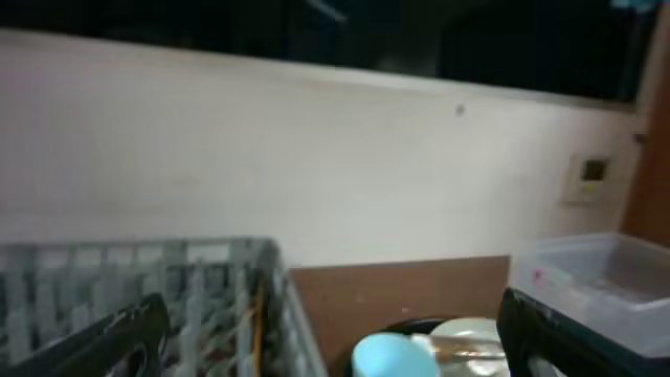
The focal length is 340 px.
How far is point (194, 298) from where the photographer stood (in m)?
0.428

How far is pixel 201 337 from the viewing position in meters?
0.418

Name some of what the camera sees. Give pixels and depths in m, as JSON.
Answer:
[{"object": "blue cup", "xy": [398, 355], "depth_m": 0.342}]

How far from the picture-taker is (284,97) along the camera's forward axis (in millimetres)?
595

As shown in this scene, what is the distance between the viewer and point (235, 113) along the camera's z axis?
0.578m

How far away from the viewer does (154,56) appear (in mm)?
530

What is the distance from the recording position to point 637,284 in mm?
657

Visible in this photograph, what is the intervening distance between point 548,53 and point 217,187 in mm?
809

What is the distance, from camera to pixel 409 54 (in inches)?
27.32

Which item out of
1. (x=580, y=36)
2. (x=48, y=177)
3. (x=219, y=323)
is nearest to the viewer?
(x=219, y=323)

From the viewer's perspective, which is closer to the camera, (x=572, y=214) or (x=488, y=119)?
(x=488, y=119)

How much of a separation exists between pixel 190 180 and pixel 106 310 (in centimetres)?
23.0

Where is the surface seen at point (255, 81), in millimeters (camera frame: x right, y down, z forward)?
(-136, -186, 576)

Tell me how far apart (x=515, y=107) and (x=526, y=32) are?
0.184 metres

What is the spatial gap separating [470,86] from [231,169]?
507 millimetres

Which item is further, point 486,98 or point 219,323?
point 486,98

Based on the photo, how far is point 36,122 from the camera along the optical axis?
50.1 cm

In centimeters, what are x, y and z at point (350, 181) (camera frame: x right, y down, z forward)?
(2.8, -1.8, 66.8)
